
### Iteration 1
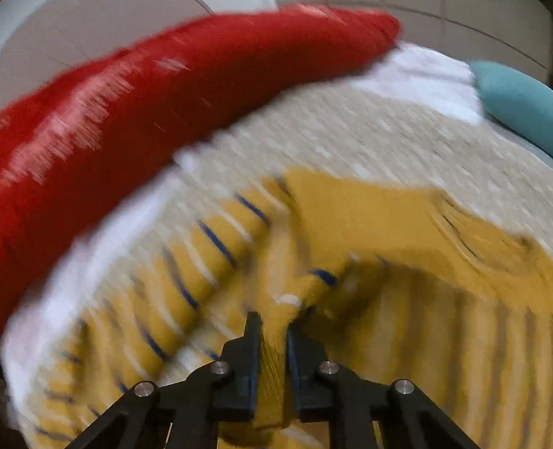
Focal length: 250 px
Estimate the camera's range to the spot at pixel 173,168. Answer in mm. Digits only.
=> 325
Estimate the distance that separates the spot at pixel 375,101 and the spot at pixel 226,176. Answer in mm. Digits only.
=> 261
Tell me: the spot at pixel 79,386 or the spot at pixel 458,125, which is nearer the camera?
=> spot at pixel 79,386

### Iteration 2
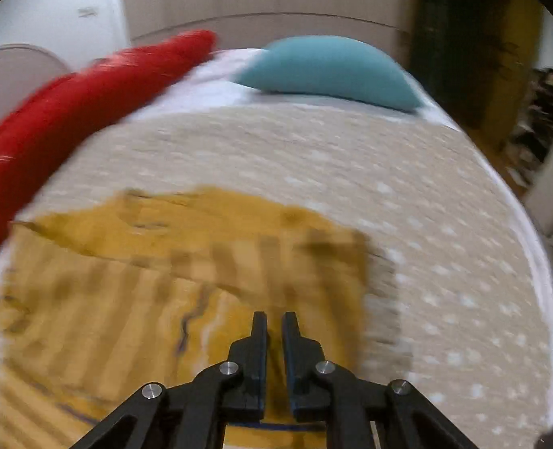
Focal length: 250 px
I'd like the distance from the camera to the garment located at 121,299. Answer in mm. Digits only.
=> 179
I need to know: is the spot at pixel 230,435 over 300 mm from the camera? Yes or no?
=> No.
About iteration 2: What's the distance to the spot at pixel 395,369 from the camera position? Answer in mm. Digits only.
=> 164
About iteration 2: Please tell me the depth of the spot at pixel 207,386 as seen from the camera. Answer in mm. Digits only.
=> 66
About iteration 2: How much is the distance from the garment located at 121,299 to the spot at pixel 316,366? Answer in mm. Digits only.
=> 181
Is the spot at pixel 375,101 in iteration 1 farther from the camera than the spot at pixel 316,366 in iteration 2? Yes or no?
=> Yes.
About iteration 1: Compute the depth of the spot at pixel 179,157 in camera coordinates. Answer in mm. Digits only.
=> 326
